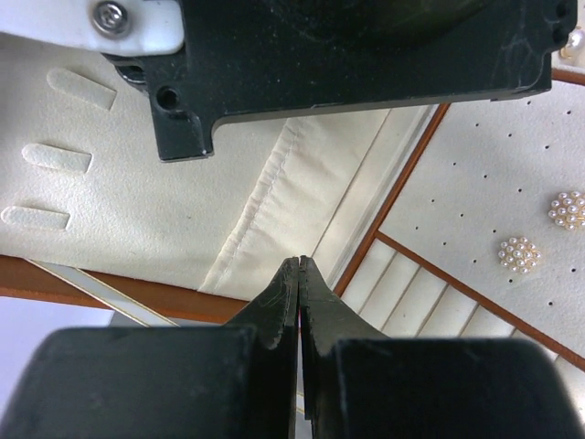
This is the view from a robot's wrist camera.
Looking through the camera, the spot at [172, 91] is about 0.064 metres away.
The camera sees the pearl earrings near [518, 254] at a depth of 0.137 metres.
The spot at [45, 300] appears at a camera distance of 0.132 metres.
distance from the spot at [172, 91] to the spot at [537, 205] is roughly 0.137 metres
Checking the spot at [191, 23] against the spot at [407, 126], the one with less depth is the spot at [191, 23].
